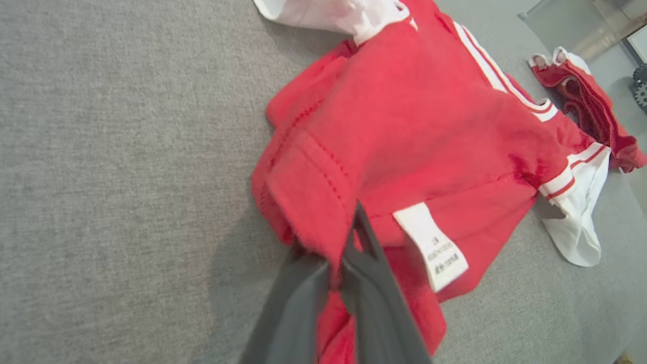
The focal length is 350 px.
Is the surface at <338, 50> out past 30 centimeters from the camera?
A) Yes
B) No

B) No

